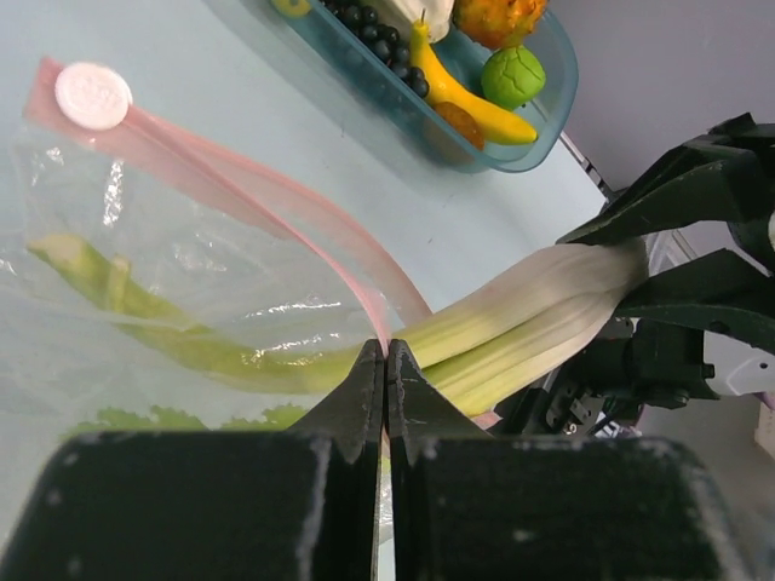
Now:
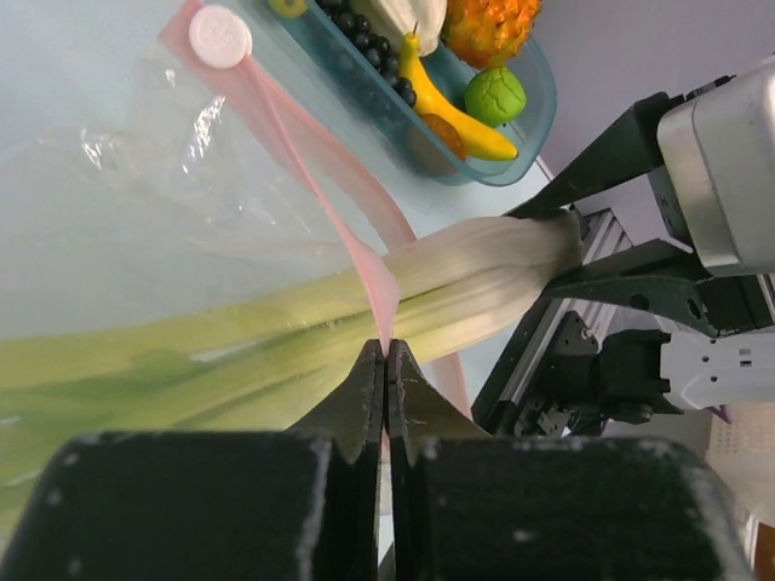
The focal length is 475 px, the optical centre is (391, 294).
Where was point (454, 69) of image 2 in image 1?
[469, 51]
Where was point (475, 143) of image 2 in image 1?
[492, 128]
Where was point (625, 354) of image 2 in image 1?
[663, 336]
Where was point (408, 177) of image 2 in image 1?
[426, 168]
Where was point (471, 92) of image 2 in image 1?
[487, 74]
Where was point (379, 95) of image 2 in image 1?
[390, 88]
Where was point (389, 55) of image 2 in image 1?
[398, 45]
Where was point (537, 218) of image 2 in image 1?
moved
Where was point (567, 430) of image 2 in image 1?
[601, 415]
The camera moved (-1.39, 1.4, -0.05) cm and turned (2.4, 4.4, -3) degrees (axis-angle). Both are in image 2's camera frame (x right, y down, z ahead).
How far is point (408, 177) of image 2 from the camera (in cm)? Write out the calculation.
Same point in image 1: (426, 168)
Lens distortion: small
With the camera's turn undone = (426, 168) rotated by (-2.4, -4.4, 3) degrees = (395, 190)
Shift in x = 395 - 408 = -13 px
Pixels from centre = 395 - 391 = 4 px
Depth = (focal length * move right - pixels from centre * move ahead) / shift = (475 * (-1.39) - 4 * (-0.05)) / (-13) = (-660.25 - (-0.2)) / (-13) = -660.05 / (-13) = 50.8 cm
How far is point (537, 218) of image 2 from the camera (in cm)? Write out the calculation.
Same point in image 1: it moved, so can't triangulate
Depth by eye ~ 23.2 cm
